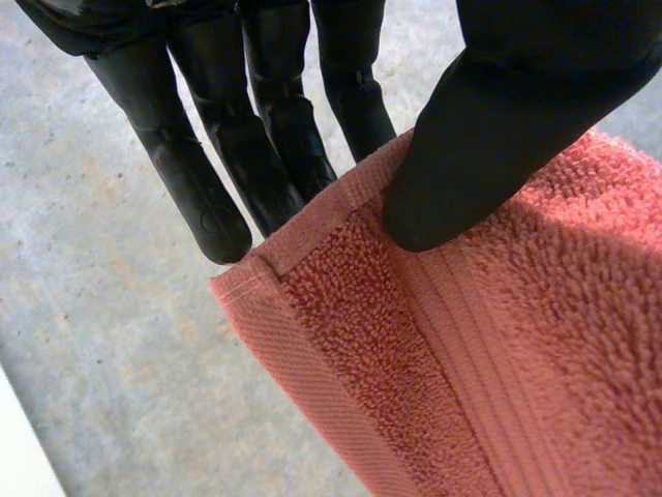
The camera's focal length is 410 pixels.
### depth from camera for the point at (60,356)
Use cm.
approximately 65.0 cm

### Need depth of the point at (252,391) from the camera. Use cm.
approximately 68.0 cm

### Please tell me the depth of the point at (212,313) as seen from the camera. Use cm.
approximately 69.8 cm

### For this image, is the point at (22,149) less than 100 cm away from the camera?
yes

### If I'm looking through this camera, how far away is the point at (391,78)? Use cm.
approximately 85.1 cm

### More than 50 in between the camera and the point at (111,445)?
no

